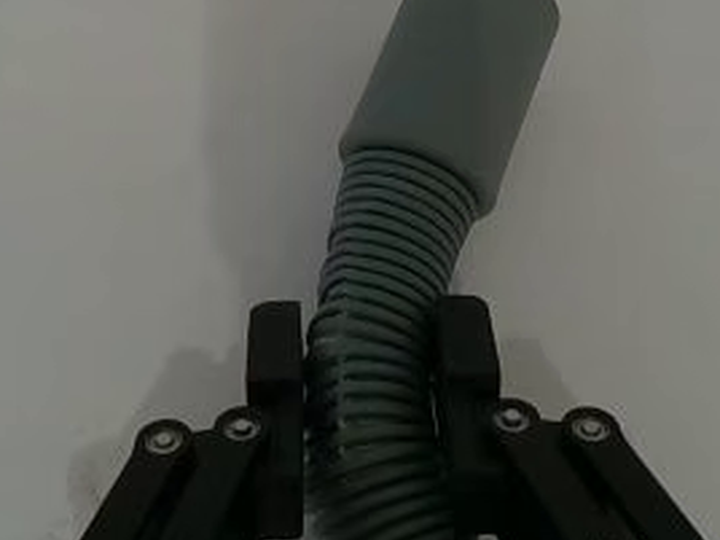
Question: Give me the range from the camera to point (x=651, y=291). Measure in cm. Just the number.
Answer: 19.7

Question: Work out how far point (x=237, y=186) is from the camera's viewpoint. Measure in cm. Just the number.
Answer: 19.2

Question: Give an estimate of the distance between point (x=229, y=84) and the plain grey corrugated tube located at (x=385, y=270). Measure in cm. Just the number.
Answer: 5.6

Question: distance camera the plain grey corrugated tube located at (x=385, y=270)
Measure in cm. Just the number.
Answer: 16.8

